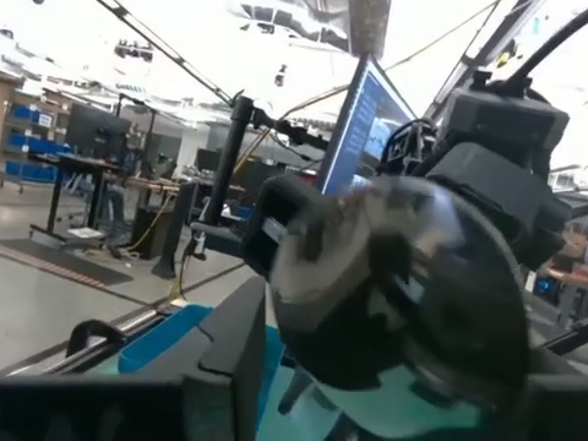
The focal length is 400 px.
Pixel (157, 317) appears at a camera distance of 27.9 inches.
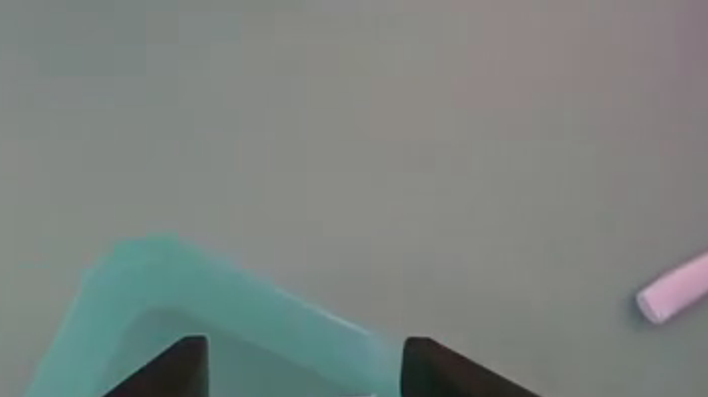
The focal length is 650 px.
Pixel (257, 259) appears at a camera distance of 9.9 inches.
